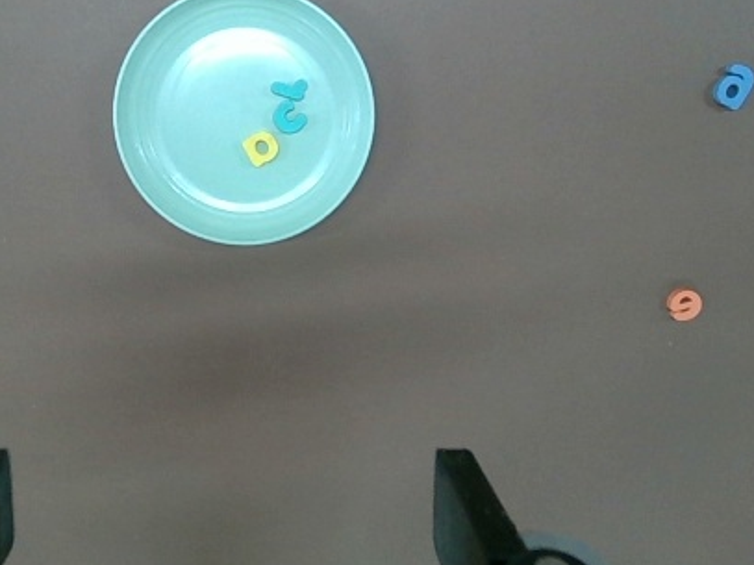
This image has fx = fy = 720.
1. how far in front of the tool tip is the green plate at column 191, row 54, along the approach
Still 40.3 cm.
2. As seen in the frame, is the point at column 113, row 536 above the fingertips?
No.
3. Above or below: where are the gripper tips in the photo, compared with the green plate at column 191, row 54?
The gripper tips appear below the green plate at column 191, row 54 in the photo.
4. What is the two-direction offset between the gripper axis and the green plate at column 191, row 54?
Move 5.1 cm to the left and 13.4 cm up.
